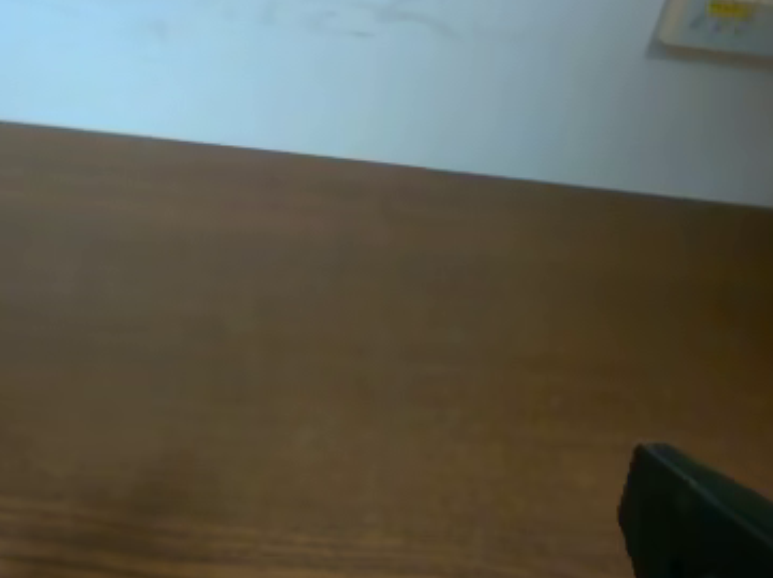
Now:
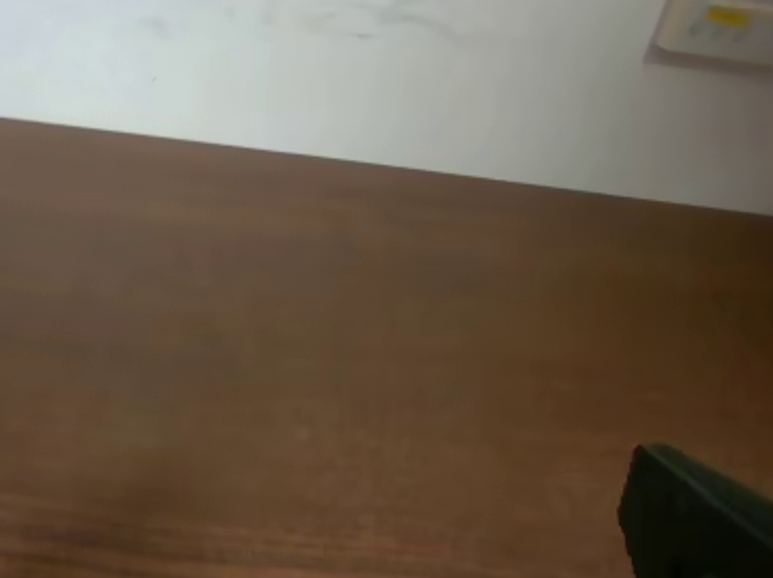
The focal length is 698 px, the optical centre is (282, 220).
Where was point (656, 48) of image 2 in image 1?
[657, 42]
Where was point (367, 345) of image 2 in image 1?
[371, 344]
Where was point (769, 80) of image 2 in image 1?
[772, 72]
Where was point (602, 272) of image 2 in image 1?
[606, 268]
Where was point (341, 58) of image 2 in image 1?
[342, 58]
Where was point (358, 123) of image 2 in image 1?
[360, 122]
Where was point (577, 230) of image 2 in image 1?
[580, 226]
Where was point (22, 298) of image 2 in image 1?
[26, 302]
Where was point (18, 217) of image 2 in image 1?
[21, 221]
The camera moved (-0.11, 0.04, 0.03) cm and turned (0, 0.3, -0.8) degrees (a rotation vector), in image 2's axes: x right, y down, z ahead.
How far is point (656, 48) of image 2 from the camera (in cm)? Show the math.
Same point in image 1: (657, 42)
Lens distortion: small
Corrected for the turn = (657, 42) rotated by (0, -0.3, 0.8) degrees = (655, 48)
Disparity in x = 655 - 656 = -1 px, too small to triangulate
Estimated depth ≈ 58.9 cm
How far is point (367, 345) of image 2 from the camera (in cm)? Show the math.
Same point in image 1: (371, 344)
Lens distortion: small
Corrected for the turn = (371, 344) rotated by (0, -0.3, 0.8) degrees = (366, 345)
Disparity in x = 366 - 367 = -1 px, too small to triangulate
Estimated depth ≈ 40.5 cm
